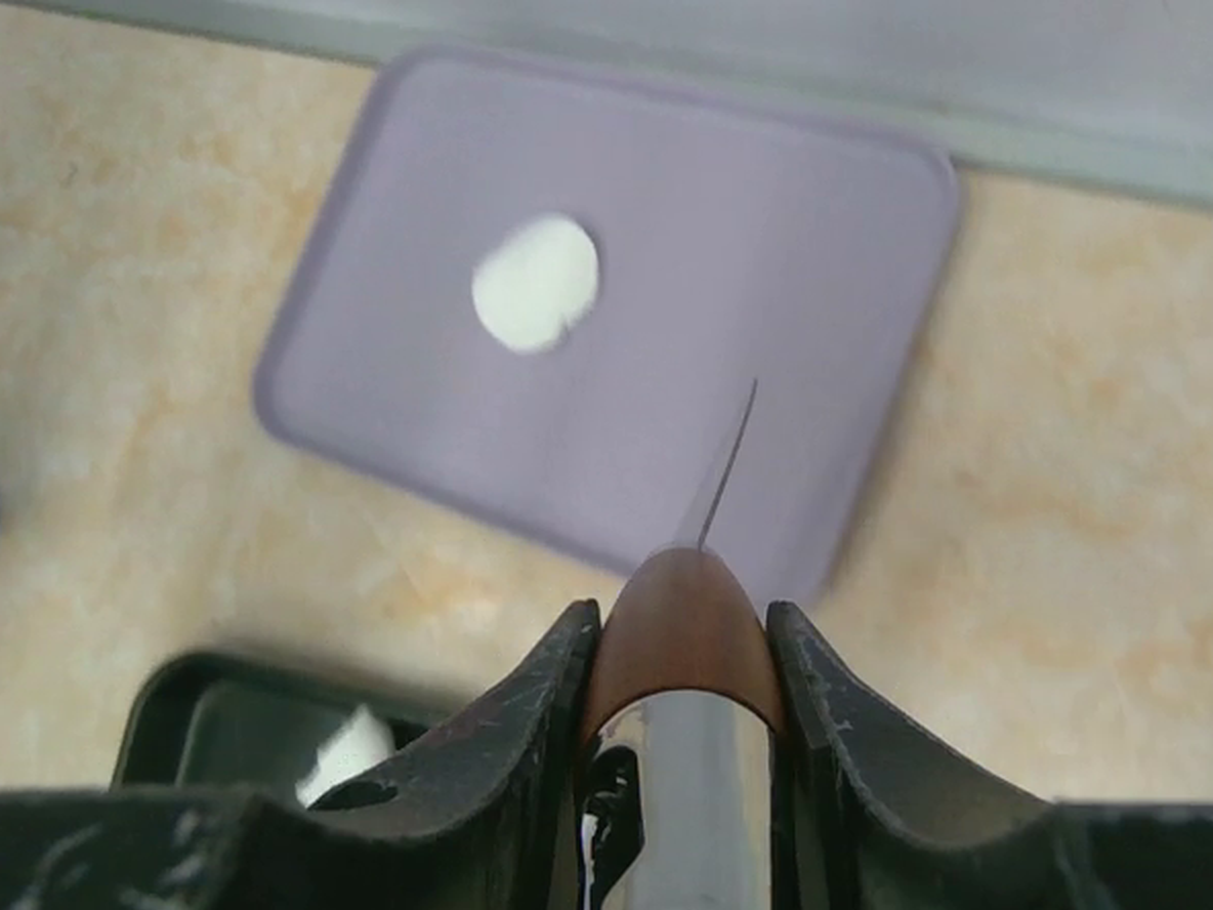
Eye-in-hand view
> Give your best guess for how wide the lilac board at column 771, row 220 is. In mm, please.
218
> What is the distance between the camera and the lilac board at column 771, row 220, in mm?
392
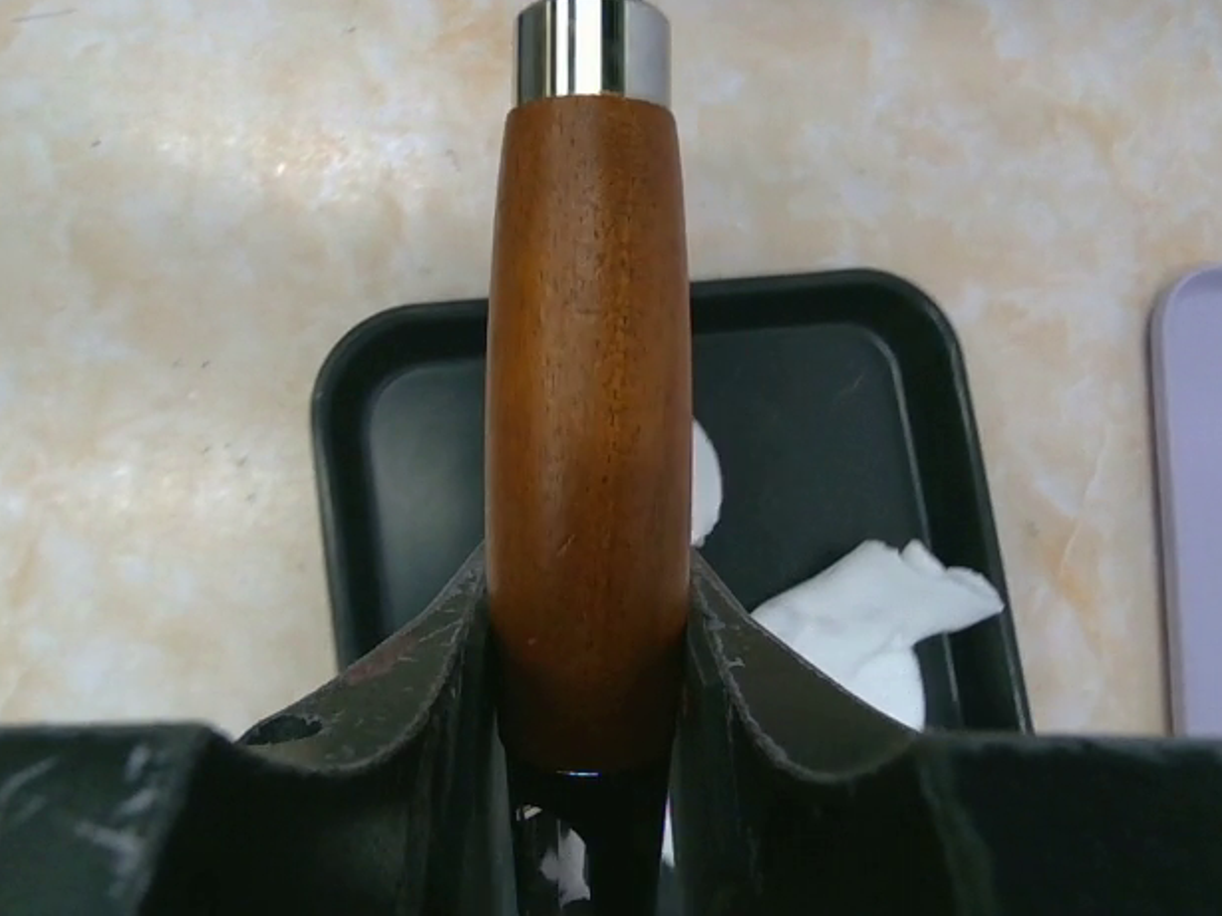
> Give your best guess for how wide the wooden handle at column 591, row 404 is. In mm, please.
24
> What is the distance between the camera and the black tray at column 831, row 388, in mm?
343
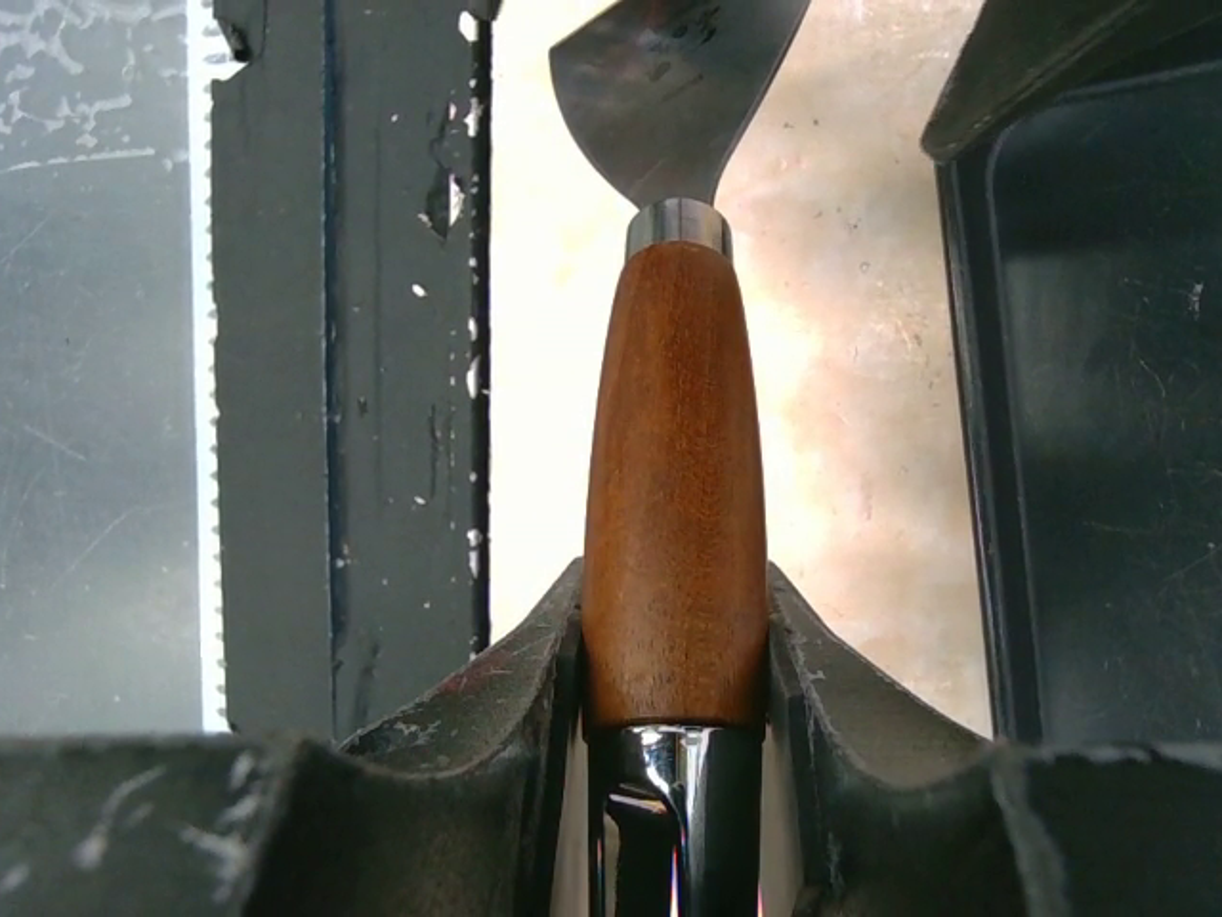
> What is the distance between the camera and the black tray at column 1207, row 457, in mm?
238
